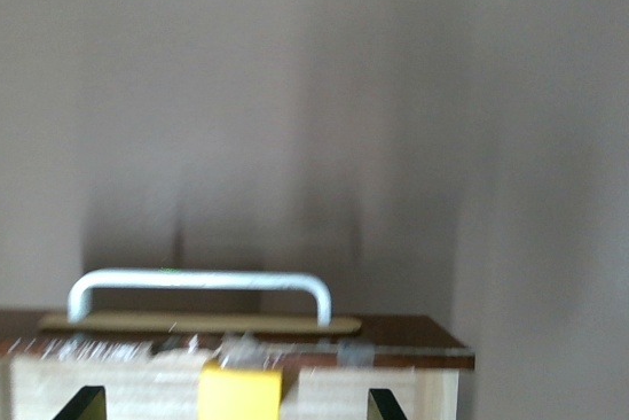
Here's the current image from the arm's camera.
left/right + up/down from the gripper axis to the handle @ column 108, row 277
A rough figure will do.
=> Left 9 centimeters / up 2 centimeters
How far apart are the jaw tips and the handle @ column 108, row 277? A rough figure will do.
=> Around 16 centimeters
